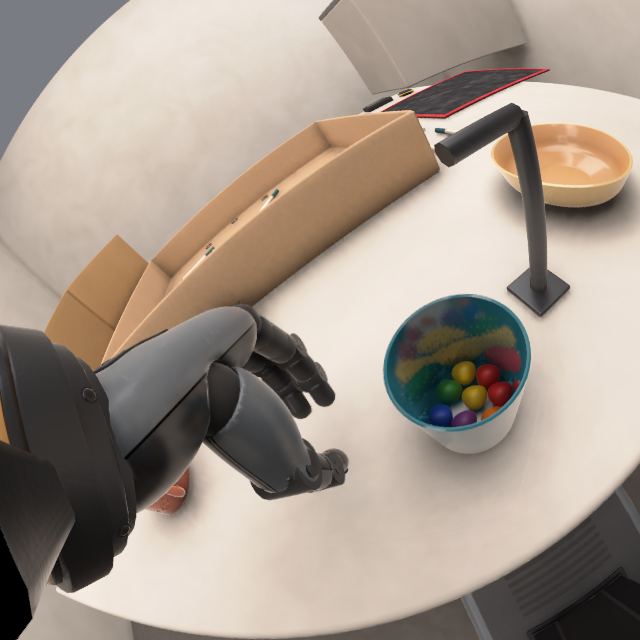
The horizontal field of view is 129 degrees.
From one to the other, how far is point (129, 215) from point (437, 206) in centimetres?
238.9

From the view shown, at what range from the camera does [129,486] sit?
45 millimetres

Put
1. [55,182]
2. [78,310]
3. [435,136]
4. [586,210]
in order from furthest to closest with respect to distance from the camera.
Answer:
[55,182] → [78,310] → [435,136] → [586,210]

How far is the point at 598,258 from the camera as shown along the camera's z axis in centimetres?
16.4

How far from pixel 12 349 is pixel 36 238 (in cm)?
304.6

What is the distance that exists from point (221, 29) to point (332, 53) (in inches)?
34.33

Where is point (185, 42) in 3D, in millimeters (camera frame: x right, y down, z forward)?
(-972, -2005, 1184)

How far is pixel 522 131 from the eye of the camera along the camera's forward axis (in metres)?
0.101

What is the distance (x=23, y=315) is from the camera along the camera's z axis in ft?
4.883

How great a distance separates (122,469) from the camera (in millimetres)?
44

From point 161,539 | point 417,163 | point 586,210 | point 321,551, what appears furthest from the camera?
point 417,163

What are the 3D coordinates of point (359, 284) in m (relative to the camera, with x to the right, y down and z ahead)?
(0.046, -0.041, 0.329)

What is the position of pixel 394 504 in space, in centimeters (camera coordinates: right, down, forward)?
(5.2, 12.9, 16.6)

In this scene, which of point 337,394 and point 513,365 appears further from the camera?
point 337,394

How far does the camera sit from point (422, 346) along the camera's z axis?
6.66 inches

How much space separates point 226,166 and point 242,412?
7.502 ft

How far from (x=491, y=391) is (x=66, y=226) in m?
2.875

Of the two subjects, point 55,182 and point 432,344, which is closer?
point 432,344

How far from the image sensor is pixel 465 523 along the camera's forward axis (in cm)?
13.1

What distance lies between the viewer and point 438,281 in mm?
264

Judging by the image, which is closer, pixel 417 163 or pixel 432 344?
pixel 432 344

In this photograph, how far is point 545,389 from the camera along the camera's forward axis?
150 millimetres

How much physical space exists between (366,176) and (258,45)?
2130mm
